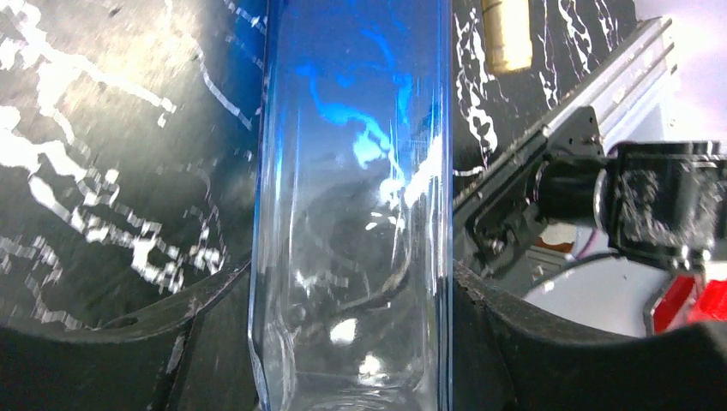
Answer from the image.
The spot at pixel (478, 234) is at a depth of 12.0 in.
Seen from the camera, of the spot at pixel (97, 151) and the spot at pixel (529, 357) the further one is the spot at pixel (97, 151).
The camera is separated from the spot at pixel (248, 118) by 8.0 in.
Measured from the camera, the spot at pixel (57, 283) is 6.6 in away.
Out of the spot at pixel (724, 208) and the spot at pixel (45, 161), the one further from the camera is the spot at pixel (724, 208).
